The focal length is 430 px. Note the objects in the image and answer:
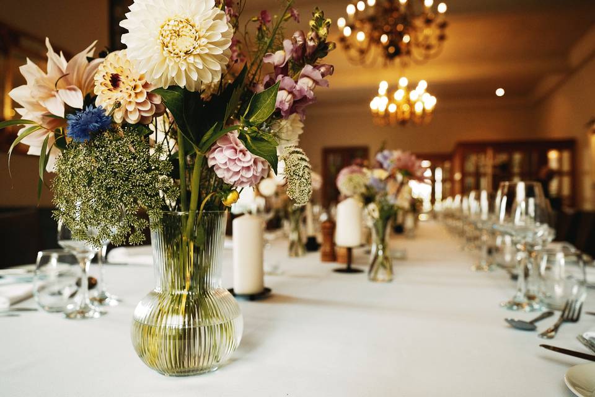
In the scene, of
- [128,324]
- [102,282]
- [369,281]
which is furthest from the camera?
[369,281]

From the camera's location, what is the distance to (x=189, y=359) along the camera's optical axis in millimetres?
638

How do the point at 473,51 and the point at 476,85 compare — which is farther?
the point at 476,85

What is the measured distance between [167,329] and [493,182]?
8538 millimetres

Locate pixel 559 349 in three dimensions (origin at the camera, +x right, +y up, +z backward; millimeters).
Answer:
(454, -261, -751)

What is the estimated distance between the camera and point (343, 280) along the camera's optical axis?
4.83ft

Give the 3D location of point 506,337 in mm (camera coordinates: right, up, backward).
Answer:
(418, -278, -871)

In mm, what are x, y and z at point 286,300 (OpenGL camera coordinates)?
(-29, -273, -1161)

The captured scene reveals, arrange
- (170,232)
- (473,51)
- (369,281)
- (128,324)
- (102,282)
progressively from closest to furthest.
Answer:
(170,232) < (128,324) < (102,282) < (369,281) < (473,51)

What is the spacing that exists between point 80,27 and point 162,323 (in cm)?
433

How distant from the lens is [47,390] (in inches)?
23.9

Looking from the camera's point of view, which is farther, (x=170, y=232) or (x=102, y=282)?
(x=102, y=282)

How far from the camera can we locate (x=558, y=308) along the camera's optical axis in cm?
110

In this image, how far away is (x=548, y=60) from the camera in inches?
268

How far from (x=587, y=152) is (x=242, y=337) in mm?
7241

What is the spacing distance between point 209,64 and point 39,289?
0.78m

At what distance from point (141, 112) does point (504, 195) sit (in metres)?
1.05

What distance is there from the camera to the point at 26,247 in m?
2.08

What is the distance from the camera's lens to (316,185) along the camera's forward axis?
2.07 m

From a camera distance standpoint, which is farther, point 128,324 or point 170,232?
point 128,324

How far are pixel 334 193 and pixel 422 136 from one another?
234cm

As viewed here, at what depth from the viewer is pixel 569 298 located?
114 cm

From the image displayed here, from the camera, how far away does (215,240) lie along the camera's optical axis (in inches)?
26.8
